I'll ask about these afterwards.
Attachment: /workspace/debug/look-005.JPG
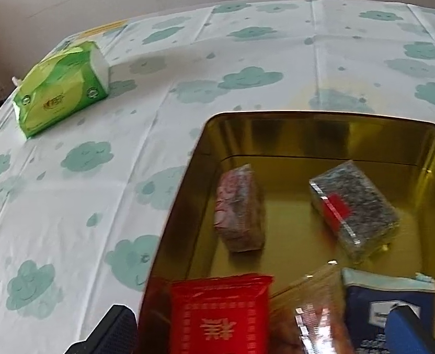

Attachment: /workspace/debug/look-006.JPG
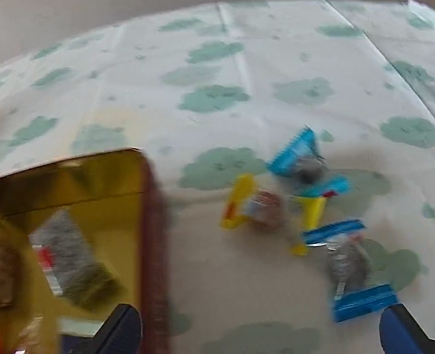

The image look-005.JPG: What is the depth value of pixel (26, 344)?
Approx. 208 millimeters.

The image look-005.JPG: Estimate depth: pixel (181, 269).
Approx. 199 millimeters.

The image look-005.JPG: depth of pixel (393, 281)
Approx. 161 millimeters.

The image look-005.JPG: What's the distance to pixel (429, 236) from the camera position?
Approx. 186 millimeters.

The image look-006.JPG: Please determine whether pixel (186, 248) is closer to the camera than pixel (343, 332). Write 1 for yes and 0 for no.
0

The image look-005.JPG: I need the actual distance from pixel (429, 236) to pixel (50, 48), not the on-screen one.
Approx. 1783 millimeters.

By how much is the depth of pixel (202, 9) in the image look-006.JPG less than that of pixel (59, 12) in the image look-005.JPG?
791 millimeters.

